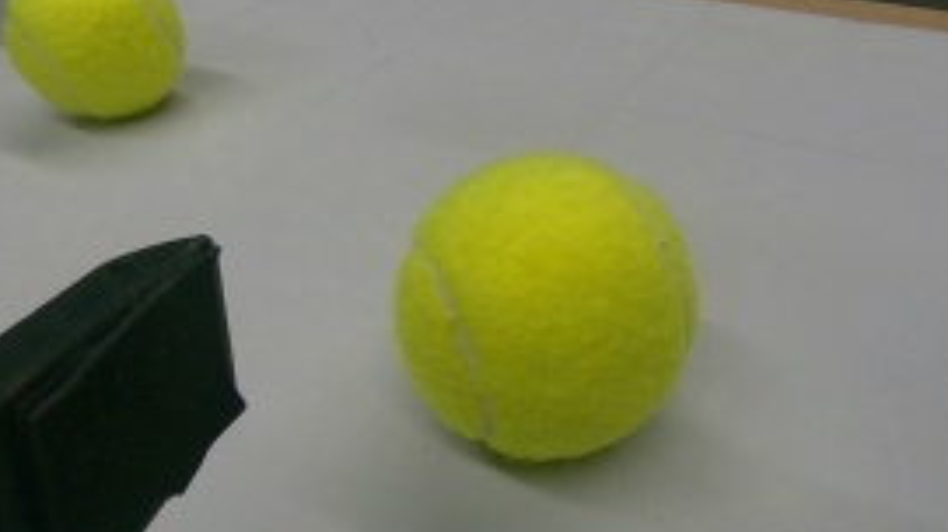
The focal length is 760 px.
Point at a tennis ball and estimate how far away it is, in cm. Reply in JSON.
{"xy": [547, 292], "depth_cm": 13.8}
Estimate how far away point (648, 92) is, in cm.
33.3
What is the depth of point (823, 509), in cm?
16.3
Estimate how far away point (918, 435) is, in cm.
17.9
